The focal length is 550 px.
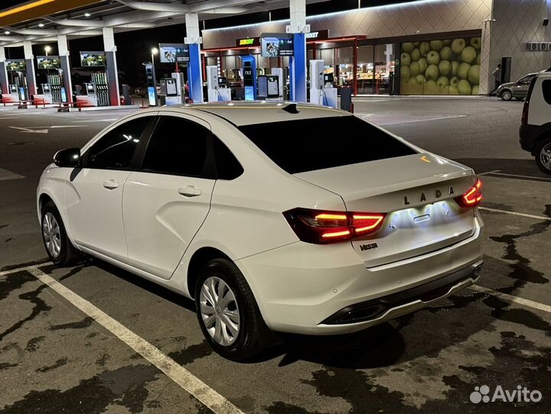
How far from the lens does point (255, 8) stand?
99.2 ft

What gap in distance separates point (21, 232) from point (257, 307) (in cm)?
496

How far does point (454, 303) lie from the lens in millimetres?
4531

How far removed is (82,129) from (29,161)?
833 centimetres

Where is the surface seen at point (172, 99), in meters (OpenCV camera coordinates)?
(-5.77, -6.03, 30.89)

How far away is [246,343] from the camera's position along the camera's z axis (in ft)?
11.4

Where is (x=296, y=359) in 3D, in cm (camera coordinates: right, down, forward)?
(14, 102, 369)

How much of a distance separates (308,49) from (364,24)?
18.2ft

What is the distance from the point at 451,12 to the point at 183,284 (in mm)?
37667

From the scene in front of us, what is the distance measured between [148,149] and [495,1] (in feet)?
118

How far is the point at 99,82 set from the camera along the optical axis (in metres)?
36.7

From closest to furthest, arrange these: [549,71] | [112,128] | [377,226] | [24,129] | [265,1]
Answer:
[377,226] → [112,128] → [549,71] → [24,129] → [265,1]

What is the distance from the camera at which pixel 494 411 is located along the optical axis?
10.1 feet

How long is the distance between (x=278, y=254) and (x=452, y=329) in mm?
1691

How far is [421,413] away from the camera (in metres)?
3.05

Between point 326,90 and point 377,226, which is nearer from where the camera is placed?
point 377,226

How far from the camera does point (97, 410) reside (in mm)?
3148

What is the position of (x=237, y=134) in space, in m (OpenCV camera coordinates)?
(-0.26, -0.49, 3.75)

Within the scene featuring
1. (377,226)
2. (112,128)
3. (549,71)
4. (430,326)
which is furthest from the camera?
(549,71)

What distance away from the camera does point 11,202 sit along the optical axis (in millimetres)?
8914

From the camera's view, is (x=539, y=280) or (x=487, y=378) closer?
(x=487, y=378)

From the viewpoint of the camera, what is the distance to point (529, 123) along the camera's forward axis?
1005cm

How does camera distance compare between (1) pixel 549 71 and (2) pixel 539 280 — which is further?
(1) pixel 549 71
